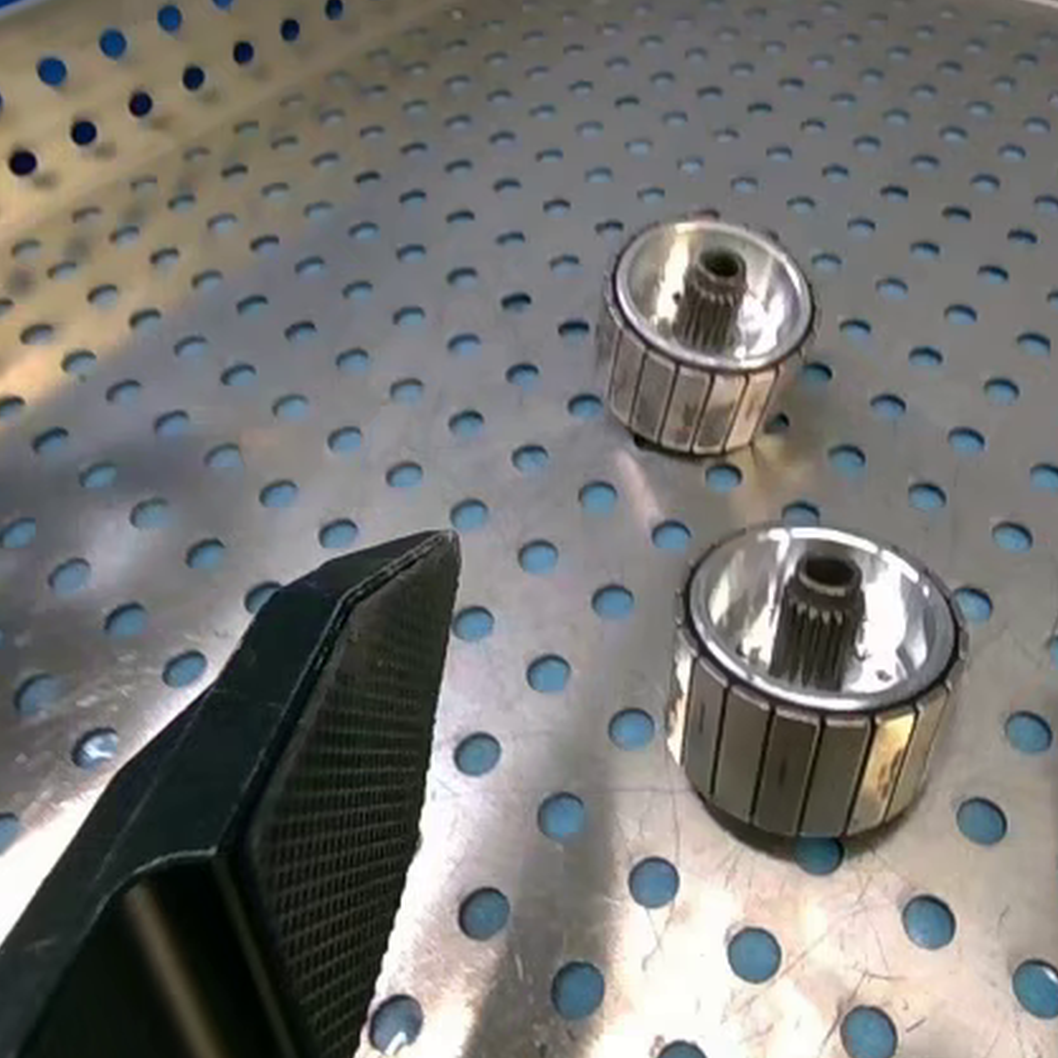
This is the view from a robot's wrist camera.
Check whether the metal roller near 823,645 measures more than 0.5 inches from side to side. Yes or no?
yes

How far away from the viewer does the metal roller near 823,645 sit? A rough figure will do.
Somewhere near 12 centimeters.

